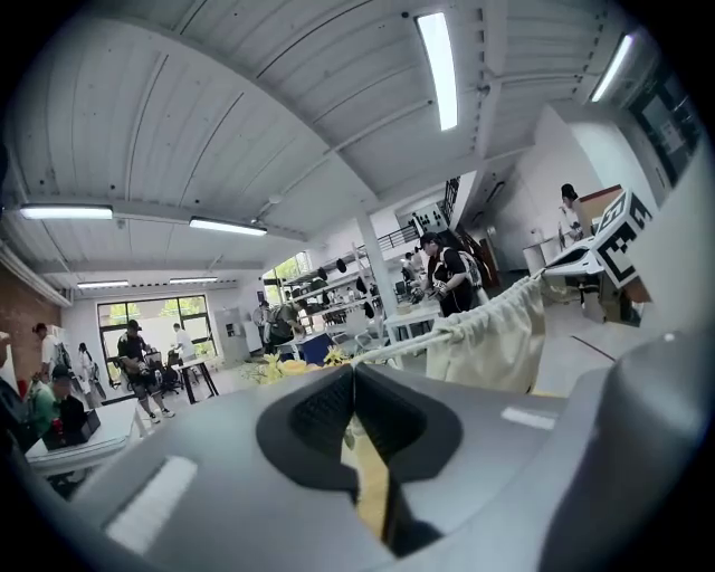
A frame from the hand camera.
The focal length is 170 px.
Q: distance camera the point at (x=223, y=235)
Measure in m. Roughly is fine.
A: 2.7
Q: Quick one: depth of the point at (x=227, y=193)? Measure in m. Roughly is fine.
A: 1.9
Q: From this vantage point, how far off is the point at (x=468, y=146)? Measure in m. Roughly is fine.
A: 2.0
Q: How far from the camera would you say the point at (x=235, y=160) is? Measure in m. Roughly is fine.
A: 1.4
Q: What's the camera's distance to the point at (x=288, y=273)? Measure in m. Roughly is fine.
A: 4.9
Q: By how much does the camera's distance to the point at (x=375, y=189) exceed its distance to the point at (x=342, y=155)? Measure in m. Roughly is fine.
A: 1.1
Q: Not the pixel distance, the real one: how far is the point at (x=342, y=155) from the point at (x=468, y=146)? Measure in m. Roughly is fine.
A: 2.2
